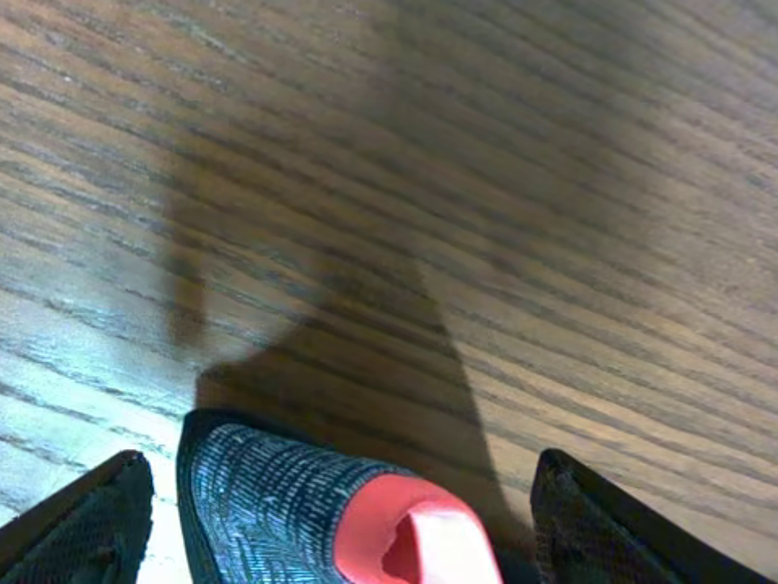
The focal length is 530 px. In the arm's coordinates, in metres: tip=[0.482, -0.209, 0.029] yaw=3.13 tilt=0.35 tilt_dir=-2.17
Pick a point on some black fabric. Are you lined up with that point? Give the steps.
Black fabric: at (269, 485)
Where the gripper would land: (327, 479)
Gap right in the image: about -0.010 m
Gap up in the image: about -0.002 m
Image right, in the arm's axes = (cos(yaw), sin(yaw)) = (cos(3.13), sin(3.13)) = (-1.000, 0.012)
Image up, in the arm's axes = (-sin(yaw), cos(yaw)) = (-0.012, -1.000)
Move = gap right * image right + gap up * image up = -0.010 * (-1.000, 0.012) + (-0.002) * (-0.012, -1.000) = (0.010, 0.002) m
Goal = tip + move = (0.482, -0.209) + (0.010, 0.002) = (0.492, -0.207) m
Length of the move = sqrt(0.010^2 + 0.002^2) = 0.010 m
Lined up (within 0.02 m)? 0.010 < 0.02, so yes
